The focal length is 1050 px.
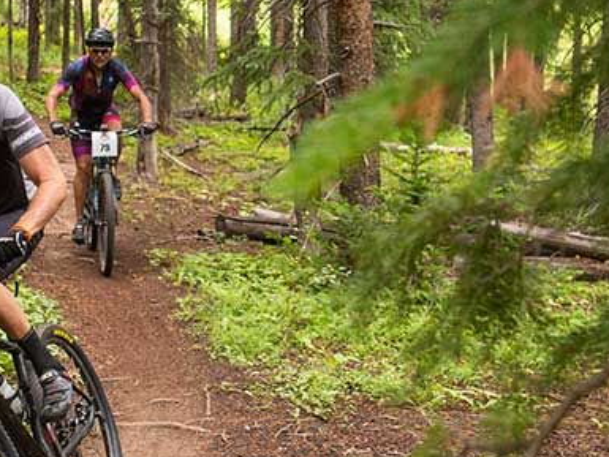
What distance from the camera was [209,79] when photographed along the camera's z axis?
13.2 metres

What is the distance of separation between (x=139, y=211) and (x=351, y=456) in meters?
8.56

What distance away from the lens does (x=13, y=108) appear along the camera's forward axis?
5.48 metres

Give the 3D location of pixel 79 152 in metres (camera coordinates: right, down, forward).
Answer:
(-2.52, -0.86, 11.77)

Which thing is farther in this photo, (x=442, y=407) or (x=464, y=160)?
(x=464, y=160)

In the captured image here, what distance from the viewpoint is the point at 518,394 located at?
276 cm

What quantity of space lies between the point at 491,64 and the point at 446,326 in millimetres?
1018

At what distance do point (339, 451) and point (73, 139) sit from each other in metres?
5.58

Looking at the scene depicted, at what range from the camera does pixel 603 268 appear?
11.8 meters

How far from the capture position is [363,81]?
9874mm

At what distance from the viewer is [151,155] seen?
17.3 metres

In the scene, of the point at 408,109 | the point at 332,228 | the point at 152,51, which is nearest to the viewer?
the point at 408,109

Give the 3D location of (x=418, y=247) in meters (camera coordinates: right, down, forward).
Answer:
(0.29, 0.05, 2.64)

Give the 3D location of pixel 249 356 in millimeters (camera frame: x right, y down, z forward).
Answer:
(-500, 1147, 9566)

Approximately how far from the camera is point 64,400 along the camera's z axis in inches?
239

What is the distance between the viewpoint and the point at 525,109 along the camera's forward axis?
2.48 meters

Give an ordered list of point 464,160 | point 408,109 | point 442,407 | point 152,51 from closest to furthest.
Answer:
point 408,109 → point 442,407 → point 152,51 → point 464,160

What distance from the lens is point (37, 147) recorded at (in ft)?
17.8

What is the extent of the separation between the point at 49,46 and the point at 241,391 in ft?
117

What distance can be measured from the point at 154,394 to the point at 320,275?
319 centimetres

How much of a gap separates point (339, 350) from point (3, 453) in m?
4.67

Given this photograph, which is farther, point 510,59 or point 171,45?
point 171,45

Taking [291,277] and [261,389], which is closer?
[261,389]
